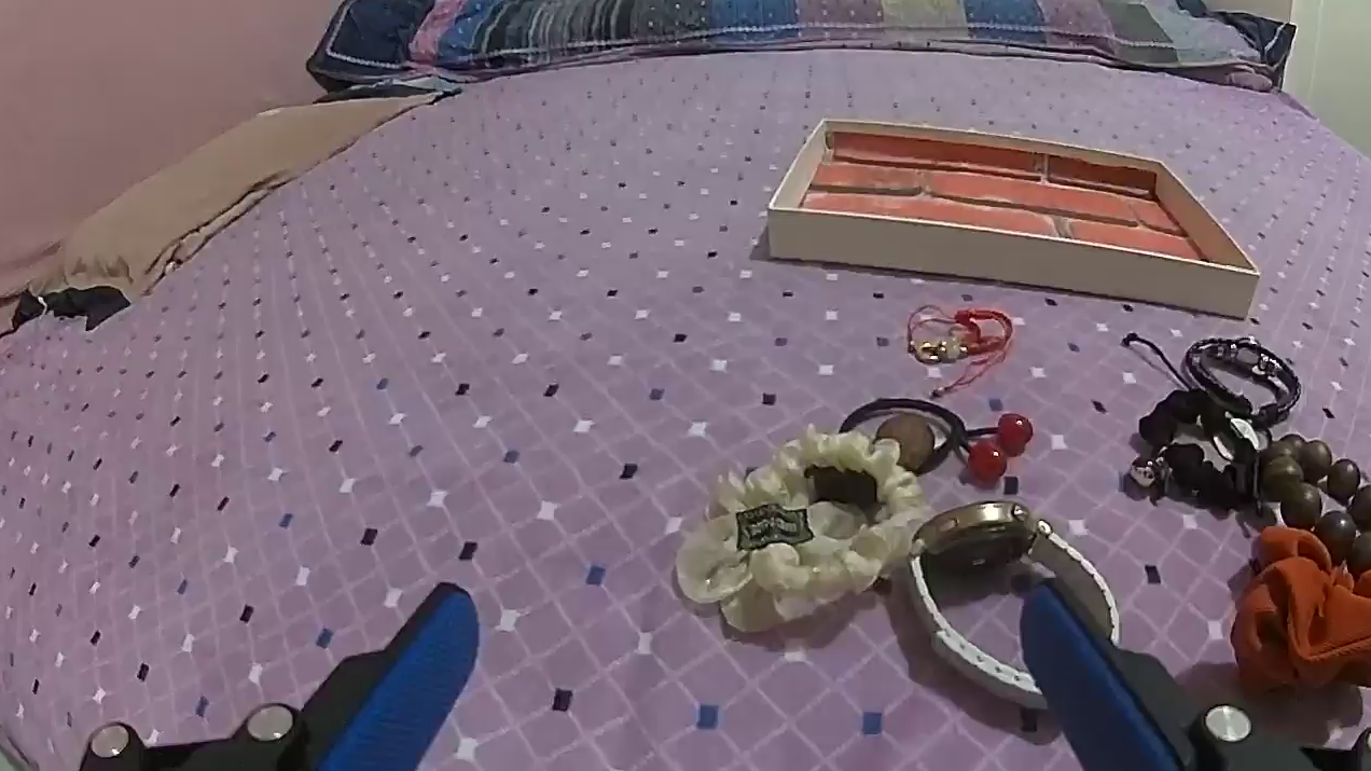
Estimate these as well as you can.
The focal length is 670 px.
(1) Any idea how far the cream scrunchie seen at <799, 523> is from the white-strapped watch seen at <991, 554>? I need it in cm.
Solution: approx 6.8 cm
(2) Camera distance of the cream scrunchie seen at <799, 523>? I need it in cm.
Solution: 23.1 cm from the camera.
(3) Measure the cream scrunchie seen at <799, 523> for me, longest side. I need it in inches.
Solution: Looks like 3.5 in.
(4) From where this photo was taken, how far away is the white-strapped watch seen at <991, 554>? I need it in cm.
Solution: About 20.9 cm from the camera.
